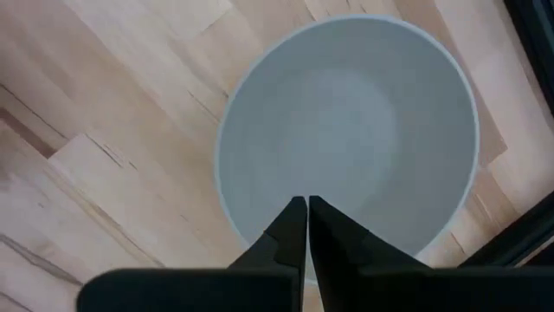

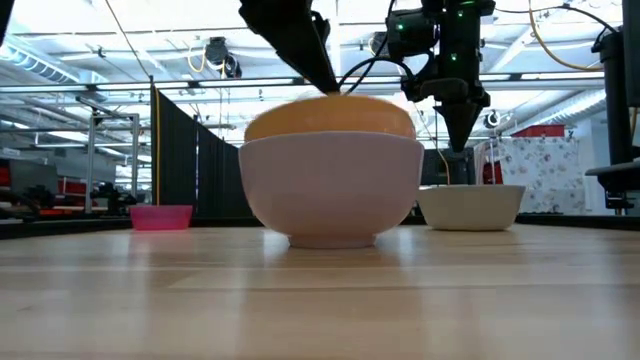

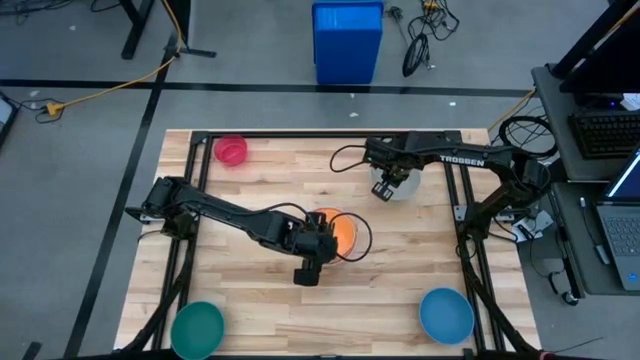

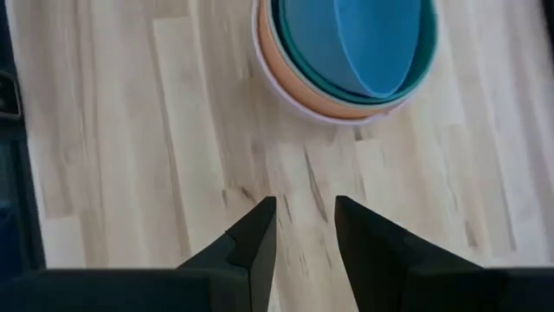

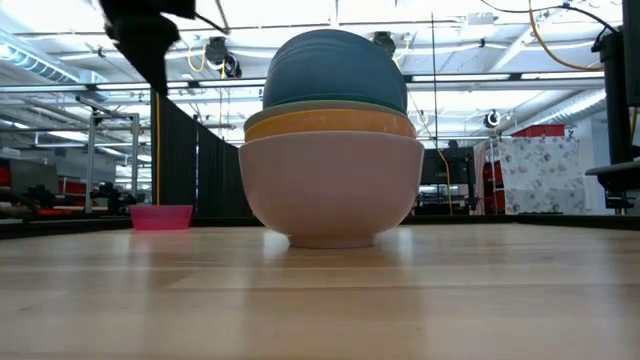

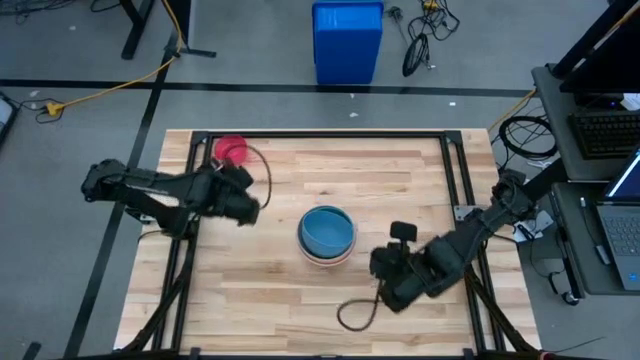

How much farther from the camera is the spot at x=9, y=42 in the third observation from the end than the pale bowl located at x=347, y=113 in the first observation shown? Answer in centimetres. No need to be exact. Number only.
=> 6
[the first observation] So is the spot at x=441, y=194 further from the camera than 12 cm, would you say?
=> yes
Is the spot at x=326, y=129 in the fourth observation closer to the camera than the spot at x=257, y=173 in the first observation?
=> no
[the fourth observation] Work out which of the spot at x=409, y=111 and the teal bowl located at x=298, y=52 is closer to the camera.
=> teal bowl located at x=298, y=52
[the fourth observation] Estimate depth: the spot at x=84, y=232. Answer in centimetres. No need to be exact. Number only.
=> 30
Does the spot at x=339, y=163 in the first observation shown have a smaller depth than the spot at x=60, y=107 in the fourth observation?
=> yes
